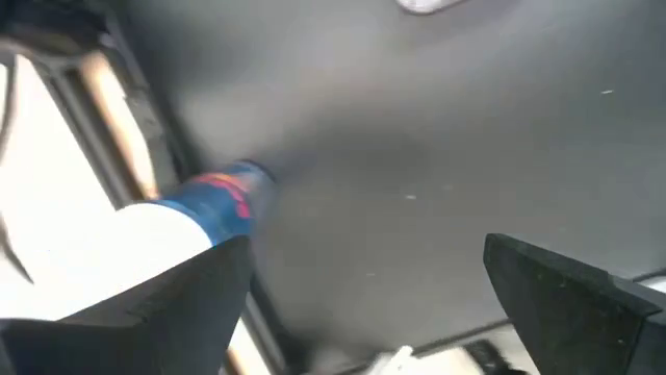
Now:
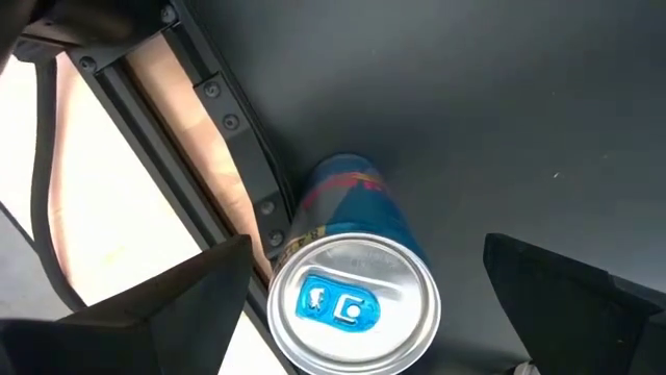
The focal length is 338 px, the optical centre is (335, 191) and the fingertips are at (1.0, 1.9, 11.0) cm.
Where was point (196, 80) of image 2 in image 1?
[124, 91]
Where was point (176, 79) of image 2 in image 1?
[112, 87]
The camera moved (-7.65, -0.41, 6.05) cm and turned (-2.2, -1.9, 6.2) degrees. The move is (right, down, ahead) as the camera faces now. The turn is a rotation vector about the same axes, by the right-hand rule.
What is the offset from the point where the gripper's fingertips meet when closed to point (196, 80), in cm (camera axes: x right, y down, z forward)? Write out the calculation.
In image 1: (124, 91)
Lens distortion: small
Without the rotation = (124, 91) rotated by (2.2, 1.9, -6.2) degrees = (127, 102)
Parallax in x = 127 − 196 = -69 px
Pixels from centre = 127 − 335 = -208 px
Depth = (focal length × move right − pixels from centre × move ahead) ÷ parallax = (338 × (-7.65) − (-208) × 6.05) ÷ (-69) = (-2585.7 − (-1258.4)) ÷ (-69) = -1327.3 ÷ (-69) = 19.2 cm
Right of the camera = (x − centre x) × depth ÷ focal length = (196 − 335) × 19.2 ÷ 338 = -7.9 cm
Down from the camera = (y − centre y) × depth ÷ focal length = (80 − 191) × 19.2 ÷ 338 = -6.3 cm
Offset = (right, down, depth) − fingertips = (-7.9, -6.3, 19.2) − (1.0, 1.9, 11.0) = (-8.9, -8.2, 8.2) cm
Is that point where the fingertips would close? no
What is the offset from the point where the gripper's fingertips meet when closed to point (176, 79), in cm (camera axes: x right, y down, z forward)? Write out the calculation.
In image 1: (112, 87)
Lens distortion: small
Without the rotation = (112, 87) rotated by (2.2, 1.9, -6.2) degrees = (115, 99)
Parallax in x = 115 − 176 = -61 px
Pixels from centre = 115 − 335 = -220 px
Depth = (focal length × move right − pixels from centre × move ahead) ÷ parallax = (338 × (-7.65) − (-220) × 6.05) ÷ (-61) = (-2585.7 − (-1331)) ÷ (-61) = -1254.7 ÷ (-61) = 20.6 cm
Right of the camera ≈ -9.9 cm
Down from the camera ≈ -6.9 cm
Offset = (right, down, depth) − fingertips = (-9.9, -6.9, 20.6) − (1.0, 1.9, 11.0) = (-10.9, -8.8, 9.6) cm
Is that point where the fingertips would close? no
